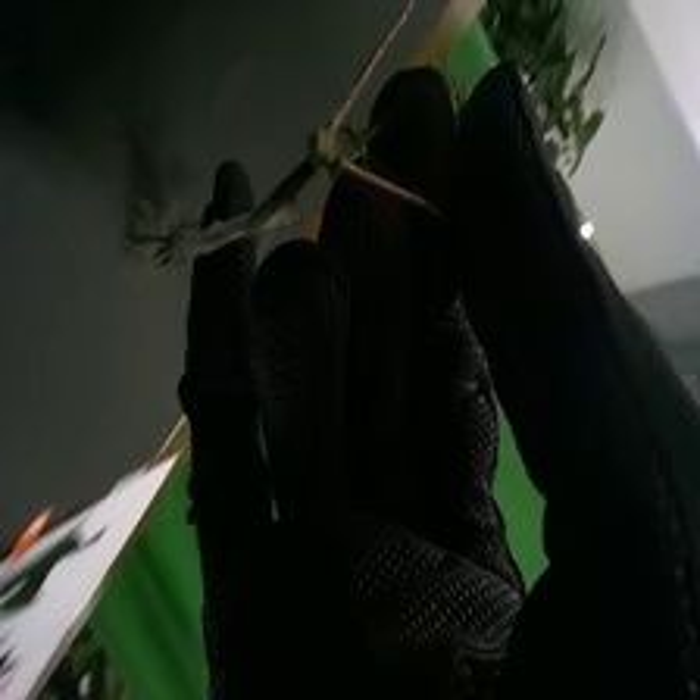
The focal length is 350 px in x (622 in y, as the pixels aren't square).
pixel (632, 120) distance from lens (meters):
2.56
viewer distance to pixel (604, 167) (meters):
2.77
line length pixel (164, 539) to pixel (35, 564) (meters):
1.29
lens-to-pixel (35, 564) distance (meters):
0.21
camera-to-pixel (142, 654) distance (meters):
1.32
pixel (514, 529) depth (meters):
1.50
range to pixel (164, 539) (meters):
1.33
